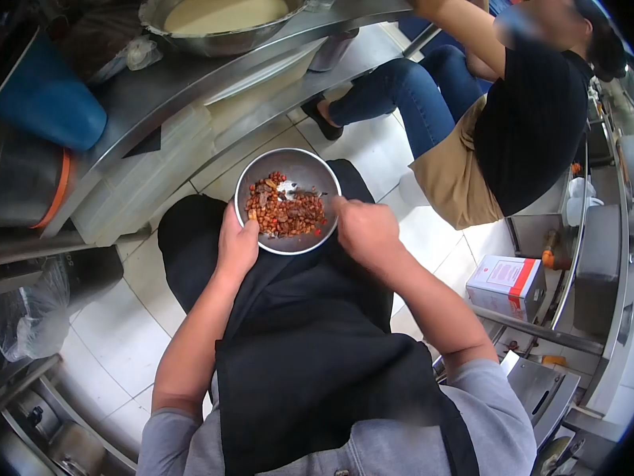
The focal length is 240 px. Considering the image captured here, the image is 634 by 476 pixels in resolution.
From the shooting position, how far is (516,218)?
1.08m

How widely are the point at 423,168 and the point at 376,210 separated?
0.29 m

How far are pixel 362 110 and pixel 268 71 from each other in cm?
27.7

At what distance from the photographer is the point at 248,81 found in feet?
1.17

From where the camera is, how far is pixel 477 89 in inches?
19.07

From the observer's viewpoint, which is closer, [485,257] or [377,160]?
[377,160]

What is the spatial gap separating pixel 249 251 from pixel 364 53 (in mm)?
766

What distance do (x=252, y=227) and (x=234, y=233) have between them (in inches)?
1.28

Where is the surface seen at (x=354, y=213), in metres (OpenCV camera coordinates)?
(0.052, -0.034, 0.343)

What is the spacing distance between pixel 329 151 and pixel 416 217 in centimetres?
42.0

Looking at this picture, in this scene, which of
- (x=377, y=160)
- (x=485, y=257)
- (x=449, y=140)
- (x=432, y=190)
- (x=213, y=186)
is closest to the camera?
(x=449, y=140)

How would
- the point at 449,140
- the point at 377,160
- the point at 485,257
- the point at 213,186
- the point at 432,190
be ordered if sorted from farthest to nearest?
the point at 485,257
the point at 377,160
the point at 213,186
the point at 432,190
the point at 449,140

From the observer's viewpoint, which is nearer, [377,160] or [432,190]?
[432,190]

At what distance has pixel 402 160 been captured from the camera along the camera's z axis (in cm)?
89.8

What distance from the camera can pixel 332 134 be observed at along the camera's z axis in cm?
78.5

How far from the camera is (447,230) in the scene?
0.96 m

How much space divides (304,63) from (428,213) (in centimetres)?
71.7

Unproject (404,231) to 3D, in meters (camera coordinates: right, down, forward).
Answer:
(0.346, -0.024, 0.916)

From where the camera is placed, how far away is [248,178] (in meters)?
0.42

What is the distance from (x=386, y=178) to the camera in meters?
0.88

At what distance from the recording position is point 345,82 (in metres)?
0.65

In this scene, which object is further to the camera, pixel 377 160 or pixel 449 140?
pixel 377 160

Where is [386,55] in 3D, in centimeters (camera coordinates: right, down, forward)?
(26.2, -65.5, 67.3)
